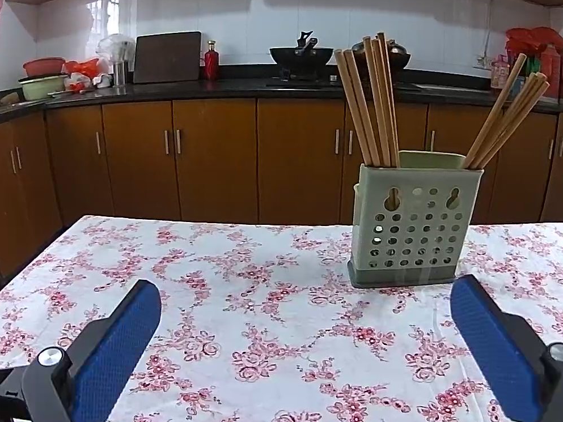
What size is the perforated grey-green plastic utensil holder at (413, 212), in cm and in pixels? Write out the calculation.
True size ≈ 15.5 cm
Edges: (409, 285), (421, 151)
Apparent size = sqrt((421 - 409)^2 + (285 - 151)^2) = 135 px
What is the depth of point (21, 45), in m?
1.646
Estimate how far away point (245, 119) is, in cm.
146.9
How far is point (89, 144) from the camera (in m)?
1.467
